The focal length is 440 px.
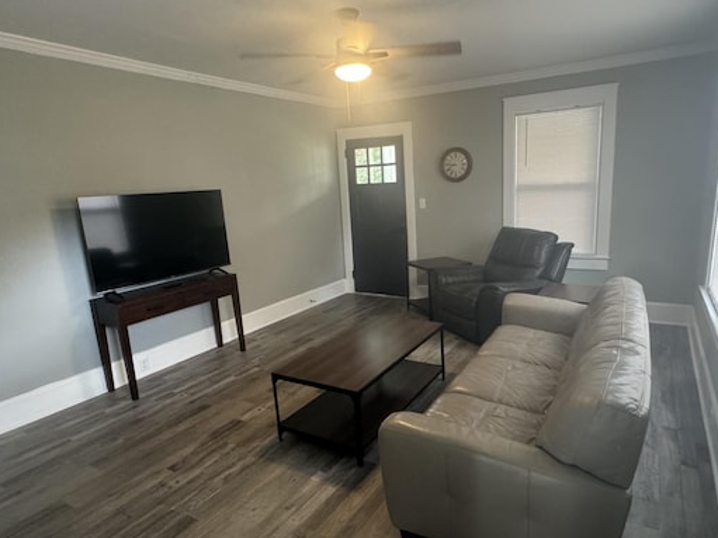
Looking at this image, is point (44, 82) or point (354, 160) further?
point (354, 160)

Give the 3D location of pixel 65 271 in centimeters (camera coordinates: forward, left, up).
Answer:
(337, 212, -3)

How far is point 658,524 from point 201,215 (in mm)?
3779

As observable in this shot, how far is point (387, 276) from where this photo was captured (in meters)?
5.79

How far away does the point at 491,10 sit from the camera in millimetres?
2756

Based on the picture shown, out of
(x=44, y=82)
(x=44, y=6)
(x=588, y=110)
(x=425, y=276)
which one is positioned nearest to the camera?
(x=44, y=6)

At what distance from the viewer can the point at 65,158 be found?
335 cm

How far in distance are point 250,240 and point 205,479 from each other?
277cm

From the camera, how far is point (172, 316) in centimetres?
406

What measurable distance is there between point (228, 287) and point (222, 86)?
6.28ft

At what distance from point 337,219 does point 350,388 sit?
12.5 ft

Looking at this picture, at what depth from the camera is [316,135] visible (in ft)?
18.1

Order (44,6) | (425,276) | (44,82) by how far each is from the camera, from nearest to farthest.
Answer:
(44,6) < (44,82) < (425,276)

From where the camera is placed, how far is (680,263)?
4.00 metres

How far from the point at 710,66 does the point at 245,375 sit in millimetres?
4726

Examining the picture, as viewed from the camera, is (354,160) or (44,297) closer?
(44,297)

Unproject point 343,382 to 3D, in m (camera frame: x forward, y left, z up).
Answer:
(2.43, 0.08, -0.63)

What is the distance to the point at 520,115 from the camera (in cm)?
458

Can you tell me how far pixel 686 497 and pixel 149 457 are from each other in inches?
113

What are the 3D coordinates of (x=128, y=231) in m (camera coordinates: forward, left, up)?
(3.49, 1.73, 0.28)

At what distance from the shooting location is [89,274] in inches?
136

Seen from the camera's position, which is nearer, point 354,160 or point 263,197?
point 263,197

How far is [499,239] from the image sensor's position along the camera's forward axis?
4.60 meters
